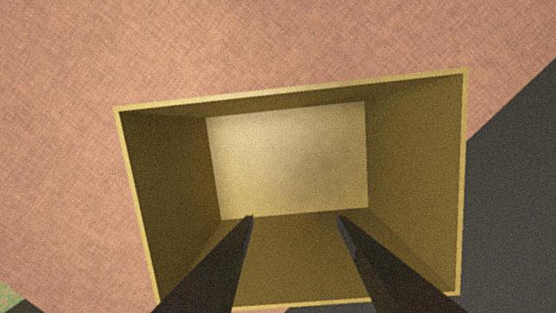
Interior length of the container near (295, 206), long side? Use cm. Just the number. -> 27.2
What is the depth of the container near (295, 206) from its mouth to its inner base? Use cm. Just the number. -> 18.9
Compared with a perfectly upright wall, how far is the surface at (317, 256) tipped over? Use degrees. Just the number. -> 0
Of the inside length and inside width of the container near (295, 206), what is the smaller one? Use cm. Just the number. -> 18.8
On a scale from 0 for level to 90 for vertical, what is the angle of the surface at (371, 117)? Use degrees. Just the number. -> 90
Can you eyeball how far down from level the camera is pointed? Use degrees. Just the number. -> 81
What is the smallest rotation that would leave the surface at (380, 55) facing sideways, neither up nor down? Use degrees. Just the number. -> 90
